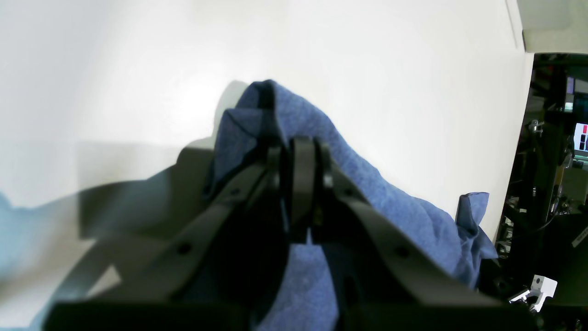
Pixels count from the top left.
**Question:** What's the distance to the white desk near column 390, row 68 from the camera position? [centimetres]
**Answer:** The white desk near column 390, row 68 lies at roughly 23.1 cm from the camera.

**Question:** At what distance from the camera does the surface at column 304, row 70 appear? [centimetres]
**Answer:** The surface at column 304, row 70 sits 16.2 cm from the camera.

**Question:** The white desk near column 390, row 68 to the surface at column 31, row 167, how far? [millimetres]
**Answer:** The estimated distance from the surface at column 31, row 167 to the white desk near column 390, row 68 is 248 mm.

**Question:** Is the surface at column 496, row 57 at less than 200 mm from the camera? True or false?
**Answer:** false

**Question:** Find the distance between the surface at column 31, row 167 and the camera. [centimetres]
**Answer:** The surface at column 31, row 167 has a depth from the camera of 8.6 cm.

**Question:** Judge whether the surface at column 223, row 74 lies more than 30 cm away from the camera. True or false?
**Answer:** false

